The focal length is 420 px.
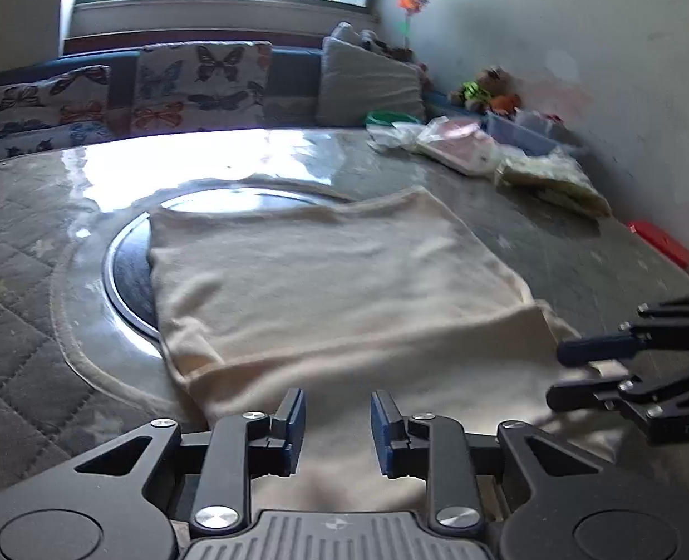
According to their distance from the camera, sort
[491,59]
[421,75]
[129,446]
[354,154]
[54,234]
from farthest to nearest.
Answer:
[421,75] > [491,59] > [354,154] > [54,234] > [129,446]

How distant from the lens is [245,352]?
22.7cm

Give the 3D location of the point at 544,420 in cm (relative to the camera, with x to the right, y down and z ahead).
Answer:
(11.2, 7.7, 20.2)

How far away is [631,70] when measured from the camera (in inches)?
50.14

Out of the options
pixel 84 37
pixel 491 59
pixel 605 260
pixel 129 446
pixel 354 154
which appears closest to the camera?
pixel 129 446

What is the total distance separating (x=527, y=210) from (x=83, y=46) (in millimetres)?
2132

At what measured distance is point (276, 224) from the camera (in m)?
0.359

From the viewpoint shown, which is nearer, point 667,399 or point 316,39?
point 667,399

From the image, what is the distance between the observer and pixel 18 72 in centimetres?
117.9

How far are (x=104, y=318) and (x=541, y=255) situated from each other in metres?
0.403

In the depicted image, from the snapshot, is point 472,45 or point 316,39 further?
point 316,39

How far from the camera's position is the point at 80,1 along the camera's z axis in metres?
1.649

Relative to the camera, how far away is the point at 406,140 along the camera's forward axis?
2.068 ft

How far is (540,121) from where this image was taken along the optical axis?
152.8cm

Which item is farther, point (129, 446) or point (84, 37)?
point (84, 37)

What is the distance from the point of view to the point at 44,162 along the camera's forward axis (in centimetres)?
42.0

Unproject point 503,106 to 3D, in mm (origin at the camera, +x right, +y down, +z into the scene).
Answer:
(794, -870, 1829)

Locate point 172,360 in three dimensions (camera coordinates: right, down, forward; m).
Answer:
(-0.092, 0.042, 0.205)

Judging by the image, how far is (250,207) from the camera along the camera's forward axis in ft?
1.259

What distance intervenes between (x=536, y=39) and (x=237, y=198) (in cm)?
198.2

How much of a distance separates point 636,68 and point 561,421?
1.813 metres

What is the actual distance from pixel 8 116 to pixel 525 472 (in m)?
1.887

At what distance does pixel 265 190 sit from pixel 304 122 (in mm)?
1674
